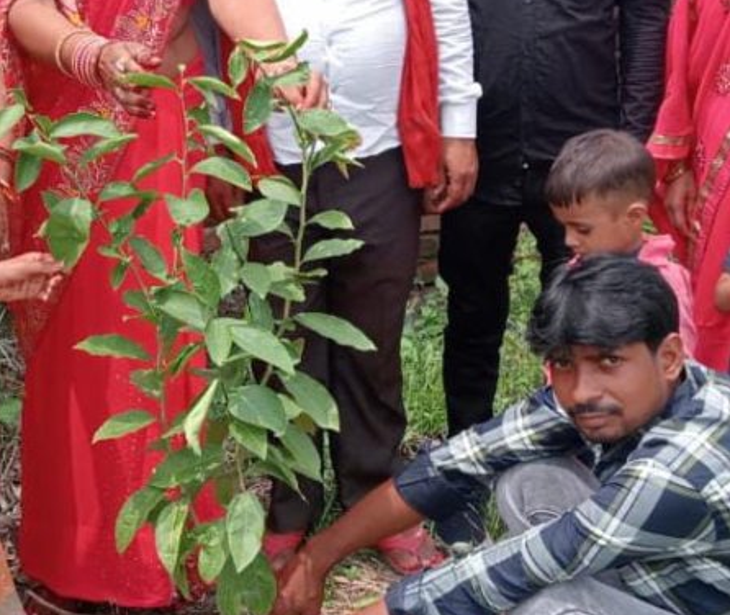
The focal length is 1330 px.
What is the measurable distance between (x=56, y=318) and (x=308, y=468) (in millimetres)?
753

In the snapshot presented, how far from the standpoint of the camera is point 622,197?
2.63 meters

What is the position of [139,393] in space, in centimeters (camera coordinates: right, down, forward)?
(-45, 17, 263)

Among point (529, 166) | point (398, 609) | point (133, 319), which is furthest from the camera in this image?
point (529, 166)

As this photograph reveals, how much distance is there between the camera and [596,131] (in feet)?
9.12

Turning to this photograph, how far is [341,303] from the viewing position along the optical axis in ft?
9.22

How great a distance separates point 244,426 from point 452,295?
127cm

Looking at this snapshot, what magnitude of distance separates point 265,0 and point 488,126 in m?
0.72

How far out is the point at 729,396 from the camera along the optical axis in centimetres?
214

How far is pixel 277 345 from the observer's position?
1969 millimetres

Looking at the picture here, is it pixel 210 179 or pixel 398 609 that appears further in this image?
pixel 210 179

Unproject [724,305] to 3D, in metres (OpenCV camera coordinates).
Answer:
(0.72, -0.01, 2.79)

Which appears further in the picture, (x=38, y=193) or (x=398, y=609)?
(x=38, y=193)

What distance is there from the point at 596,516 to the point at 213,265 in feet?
2.25

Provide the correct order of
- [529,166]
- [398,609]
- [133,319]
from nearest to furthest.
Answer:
1. [398,609]
2. [133,319]
3. [529,166]

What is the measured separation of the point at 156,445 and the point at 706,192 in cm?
137

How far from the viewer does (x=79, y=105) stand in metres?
2.50

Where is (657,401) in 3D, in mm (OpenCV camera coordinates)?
(441, 141, 2094)

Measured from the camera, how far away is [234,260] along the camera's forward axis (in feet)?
6.70

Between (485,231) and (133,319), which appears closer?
(133,319)

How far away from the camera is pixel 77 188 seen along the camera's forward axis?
8.22 feet

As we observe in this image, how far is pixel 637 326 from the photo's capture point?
79.5 inches

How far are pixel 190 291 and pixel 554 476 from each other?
753 mm
